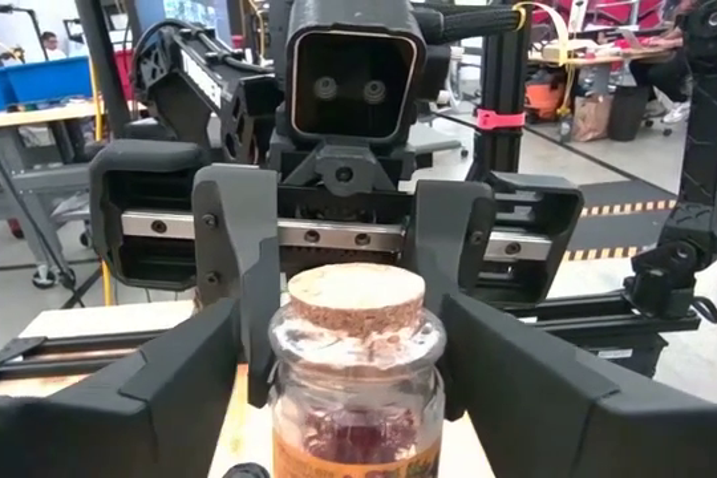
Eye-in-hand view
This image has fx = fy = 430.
Question: to reach the cork stopper at (359, 299) the gripper should move how much each direction in its frame
Report lengths in cm.
Answer: right 0 cm, up 1 cm, back 2 cm

Question: Check whether the jar sits less than 5 cm away from the jaw tips. Write 1 for yes and 0 for no.
Answer: 1

